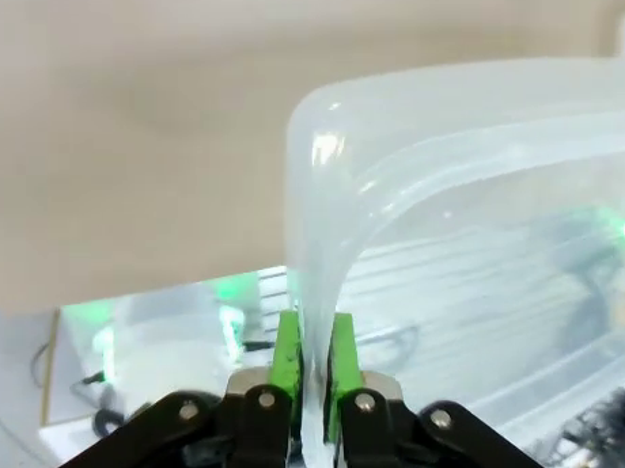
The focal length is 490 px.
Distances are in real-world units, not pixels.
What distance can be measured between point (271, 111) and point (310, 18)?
0.076m

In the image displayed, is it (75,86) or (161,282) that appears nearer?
(75,86)

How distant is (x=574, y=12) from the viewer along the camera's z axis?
39.8cm

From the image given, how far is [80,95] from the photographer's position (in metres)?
0.308

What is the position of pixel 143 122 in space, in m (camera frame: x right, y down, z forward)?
(-0.121, -0.080, 0.333)

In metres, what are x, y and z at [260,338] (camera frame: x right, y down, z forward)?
(-0.066, 0.134, 0.620)

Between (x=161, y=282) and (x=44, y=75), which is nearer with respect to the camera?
(x=44, y=75)

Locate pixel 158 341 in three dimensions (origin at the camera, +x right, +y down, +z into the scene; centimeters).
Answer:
(-16.4, 11.5, 50.0)

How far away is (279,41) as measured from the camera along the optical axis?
33.5 centimetres

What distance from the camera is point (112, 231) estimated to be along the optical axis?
367 millimetres

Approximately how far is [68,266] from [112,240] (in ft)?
0.148

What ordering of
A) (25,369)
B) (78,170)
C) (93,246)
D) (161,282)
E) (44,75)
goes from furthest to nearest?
(25,369)
(161,282)
(93,246)
(78,170)
(44,75)

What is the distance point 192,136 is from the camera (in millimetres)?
351

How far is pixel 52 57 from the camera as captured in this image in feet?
0.944

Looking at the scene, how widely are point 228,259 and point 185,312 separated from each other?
0.478 ft

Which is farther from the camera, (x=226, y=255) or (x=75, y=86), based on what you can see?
(x=226, y=255)

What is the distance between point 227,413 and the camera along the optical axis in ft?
0.348

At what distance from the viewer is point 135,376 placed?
18.72 inches

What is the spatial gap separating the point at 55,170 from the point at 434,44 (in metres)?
0.313

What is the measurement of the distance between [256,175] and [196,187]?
0.048m

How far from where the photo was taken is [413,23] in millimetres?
358

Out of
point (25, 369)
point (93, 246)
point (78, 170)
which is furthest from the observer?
point (25, 369)

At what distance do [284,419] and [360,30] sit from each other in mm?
316
